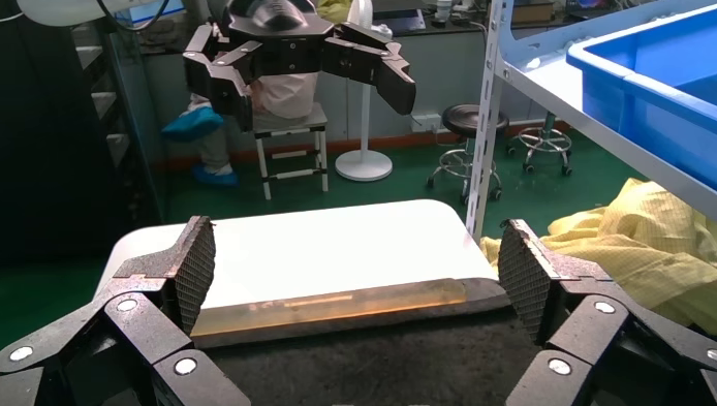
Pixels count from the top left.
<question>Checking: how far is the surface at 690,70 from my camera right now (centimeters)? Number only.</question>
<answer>47</answer>
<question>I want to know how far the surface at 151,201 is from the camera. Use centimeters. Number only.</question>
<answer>195</answer>
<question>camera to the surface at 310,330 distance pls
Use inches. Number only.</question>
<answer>21</answer>
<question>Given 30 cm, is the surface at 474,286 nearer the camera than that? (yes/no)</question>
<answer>no</answer>
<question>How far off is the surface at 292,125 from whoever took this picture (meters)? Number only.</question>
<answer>2.09</answer>
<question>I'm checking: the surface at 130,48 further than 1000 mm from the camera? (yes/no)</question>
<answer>yes</answer>
